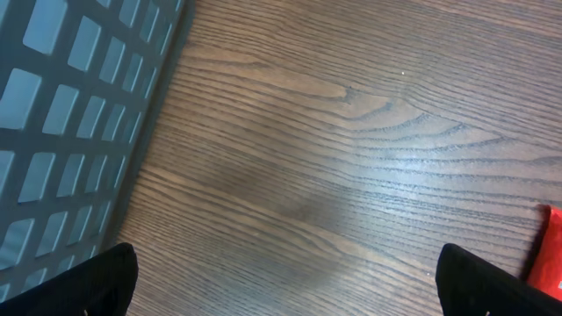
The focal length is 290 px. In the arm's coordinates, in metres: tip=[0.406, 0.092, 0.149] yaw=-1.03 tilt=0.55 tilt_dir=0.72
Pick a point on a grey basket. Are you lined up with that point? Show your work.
Grey basket: at (90, 51)
Where the gripper would land: (300, 211)
Offset right in the picture ≈ -0.107 m
Offset up in the picture ≈ 0.095 m
Picture right, in the arm's axes = (cos(yaw), sin(yaw)) = (cos(-1.03), sin(-1.03)) = (0.515, -0.857)
Picture up, in the arm's axes = (-sin(yaw), cos(yaw)) = (0.857, 0.515)
Move = offset right * picture right + offset up * picture up = -0.107 * (0.515, -0.857) + 0.095 * (0.857, 0.515) = (0.026, 0.141) m
Target = tip + move = (0.406, 0.092) + (0.026, 0.141) = (0.432, 0.233) m
Length of the move = sqrt(0.026^2 + 0.141^2) = 0.143 m
Lined up (within 0.02 m)? 0.143 >= 0.02, so no
